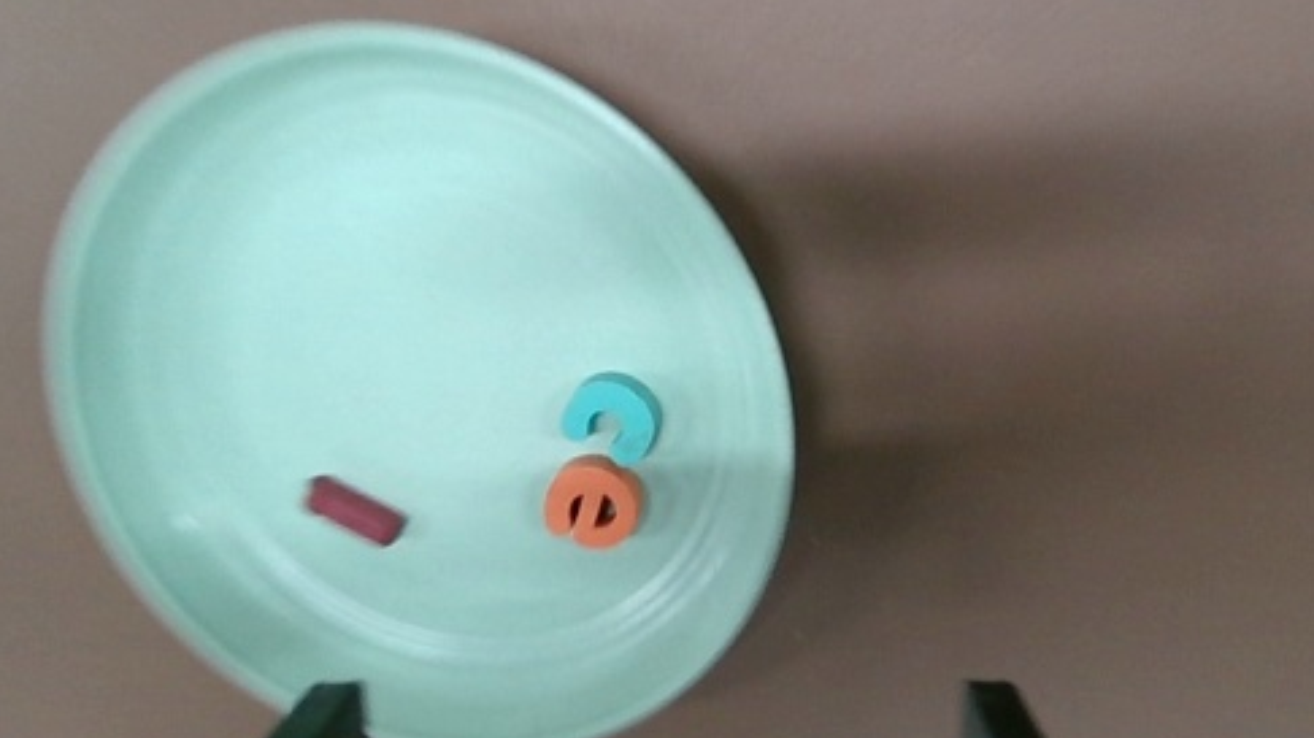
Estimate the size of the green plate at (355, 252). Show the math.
True size ≈ 19.8 cm
Opposite edges: (58, 245), (782, 531)
Size in the image = sqrt((782 - 58)^2 + (531 - 245)^2) = 778 px
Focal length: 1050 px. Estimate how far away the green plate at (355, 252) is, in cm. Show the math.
Depth = focal length * true size / size in the image = 1050 * 19.8 / 778 = 26.7 cm
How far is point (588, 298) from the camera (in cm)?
27.1
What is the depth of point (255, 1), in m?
0.268
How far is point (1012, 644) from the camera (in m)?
0.288
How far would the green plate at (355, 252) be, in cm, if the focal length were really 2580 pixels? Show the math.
Depth = focal length * true size / size in the image = 2580 * 19.8 / 778 = 65.7 cm
